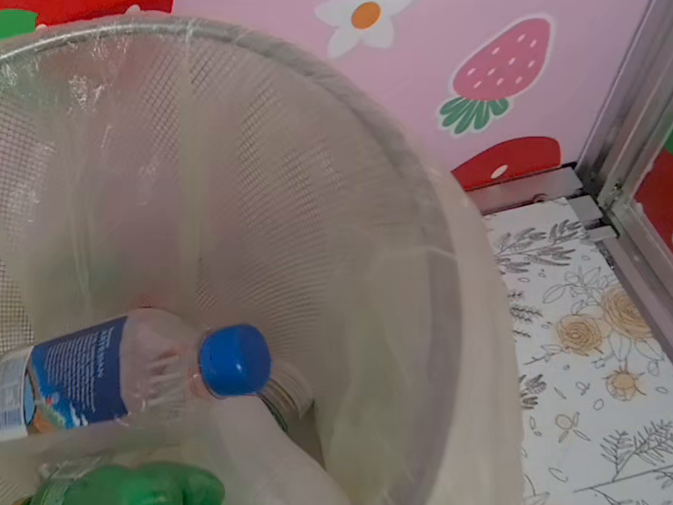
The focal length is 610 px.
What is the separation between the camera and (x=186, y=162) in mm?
316

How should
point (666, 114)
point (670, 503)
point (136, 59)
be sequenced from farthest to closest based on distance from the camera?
point (666, 114)
point (670, 503)
point (136, 59)

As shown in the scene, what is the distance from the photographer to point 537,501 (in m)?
0.45

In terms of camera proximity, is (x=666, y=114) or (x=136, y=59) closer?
(x=136, y=59)

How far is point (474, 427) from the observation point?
185mm

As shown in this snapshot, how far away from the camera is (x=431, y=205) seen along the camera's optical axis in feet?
0.68

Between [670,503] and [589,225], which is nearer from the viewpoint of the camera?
[670,503]

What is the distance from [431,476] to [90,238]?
0.25 metres

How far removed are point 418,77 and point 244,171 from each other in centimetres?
21.3

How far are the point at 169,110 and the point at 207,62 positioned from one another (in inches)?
1.39

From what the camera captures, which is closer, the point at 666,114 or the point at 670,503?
the point at 670,503

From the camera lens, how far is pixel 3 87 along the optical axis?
0.853 feet

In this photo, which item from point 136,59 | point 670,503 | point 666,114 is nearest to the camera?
point 136,59

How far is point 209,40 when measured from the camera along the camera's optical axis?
0.858ft

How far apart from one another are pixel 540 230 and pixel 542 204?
2.4cm

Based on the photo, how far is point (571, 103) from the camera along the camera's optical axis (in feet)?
1.82

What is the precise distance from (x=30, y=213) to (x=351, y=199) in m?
0.18

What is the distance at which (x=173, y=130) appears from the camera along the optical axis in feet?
0.99

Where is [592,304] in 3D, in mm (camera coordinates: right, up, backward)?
(171, -33, -524)

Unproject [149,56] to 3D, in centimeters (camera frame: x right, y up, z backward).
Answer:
(-8.6, 8.5, -27.2)

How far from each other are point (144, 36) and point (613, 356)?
0.39 m

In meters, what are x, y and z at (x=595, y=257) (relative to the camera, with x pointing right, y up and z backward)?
(0.180, -0.002, -0.545)

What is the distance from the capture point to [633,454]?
1.534ft
